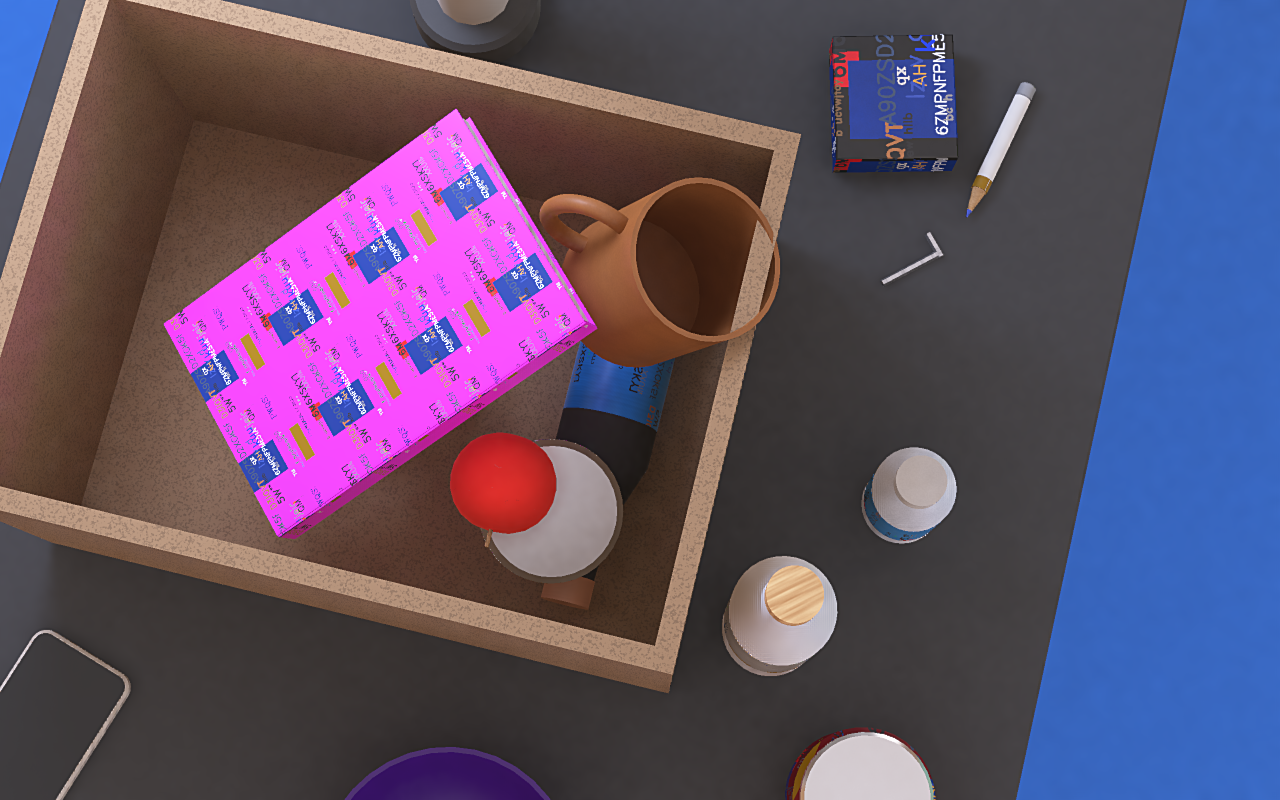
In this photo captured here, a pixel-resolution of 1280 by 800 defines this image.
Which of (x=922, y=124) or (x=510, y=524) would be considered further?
(x=922, y=124)

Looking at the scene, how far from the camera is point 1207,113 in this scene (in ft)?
7.384

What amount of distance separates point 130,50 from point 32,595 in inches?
13.86

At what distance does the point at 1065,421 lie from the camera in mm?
1332

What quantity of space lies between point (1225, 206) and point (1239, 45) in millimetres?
182

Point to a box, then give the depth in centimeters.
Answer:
(893, 103), 133.9 centimeters

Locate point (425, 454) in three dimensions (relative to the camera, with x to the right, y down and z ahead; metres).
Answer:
(-0.136, 0.035, 1.327)

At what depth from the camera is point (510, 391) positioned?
4.378ft

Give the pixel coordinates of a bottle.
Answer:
(908,495)

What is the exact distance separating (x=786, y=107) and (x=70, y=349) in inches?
18.93

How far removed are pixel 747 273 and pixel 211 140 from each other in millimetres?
426

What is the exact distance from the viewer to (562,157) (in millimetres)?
1248

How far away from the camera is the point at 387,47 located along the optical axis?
3.769ft

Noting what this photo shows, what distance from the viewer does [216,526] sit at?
131.9 centimetres

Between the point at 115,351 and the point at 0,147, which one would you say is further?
the point at 0,147

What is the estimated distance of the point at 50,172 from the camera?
1137 mm

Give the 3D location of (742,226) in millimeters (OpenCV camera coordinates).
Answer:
(56, -95, 1145)

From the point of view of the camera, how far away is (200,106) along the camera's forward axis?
1332 millimetres

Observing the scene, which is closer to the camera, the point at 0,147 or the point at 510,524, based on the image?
the point at 510,524
